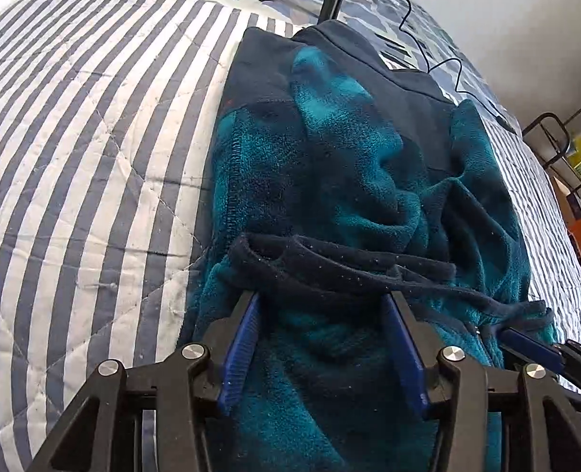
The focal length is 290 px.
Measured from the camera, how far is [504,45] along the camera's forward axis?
3.246ft

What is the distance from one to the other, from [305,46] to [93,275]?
0.23 meters

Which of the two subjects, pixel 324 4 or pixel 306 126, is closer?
pixel 306 126

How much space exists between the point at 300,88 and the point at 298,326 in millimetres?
147

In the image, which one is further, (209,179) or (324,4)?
(324,4)

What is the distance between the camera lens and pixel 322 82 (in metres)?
0.18

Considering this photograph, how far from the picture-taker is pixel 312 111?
164 mm

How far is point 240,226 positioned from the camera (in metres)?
0.13

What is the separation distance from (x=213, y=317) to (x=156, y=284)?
0.03m

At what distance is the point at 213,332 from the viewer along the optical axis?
0.09 meters

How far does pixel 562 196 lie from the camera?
1.23 m

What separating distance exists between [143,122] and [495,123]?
2.100ft

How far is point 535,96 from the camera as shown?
46.93 inches

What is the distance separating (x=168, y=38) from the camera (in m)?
0.20

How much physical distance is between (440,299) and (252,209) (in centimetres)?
10.1

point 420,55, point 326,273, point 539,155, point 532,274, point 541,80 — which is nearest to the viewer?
point 326,273

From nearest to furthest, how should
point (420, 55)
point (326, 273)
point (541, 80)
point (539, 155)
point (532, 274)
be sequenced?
1. point (326, 273)
2. point (532, 274)
3. point (420, 55)
4. point (541, 80)
5. point (539, 155)

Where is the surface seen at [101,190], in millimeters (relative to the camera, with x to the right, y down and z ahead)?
(-99, -22, 129)

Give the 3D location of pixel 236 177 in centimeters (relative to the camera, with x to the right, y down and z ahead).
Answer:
(-2.6, -2.8, 13.7)

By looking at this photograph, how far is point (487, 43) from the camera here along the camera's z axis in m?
1.01

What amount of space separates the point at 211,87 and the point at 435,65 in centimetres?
53.3

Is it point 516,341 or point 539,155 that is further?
point 539,155

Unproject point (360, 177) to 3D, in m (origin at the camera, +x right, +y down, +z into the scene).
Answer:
(0.036, -0.030, 0.145)
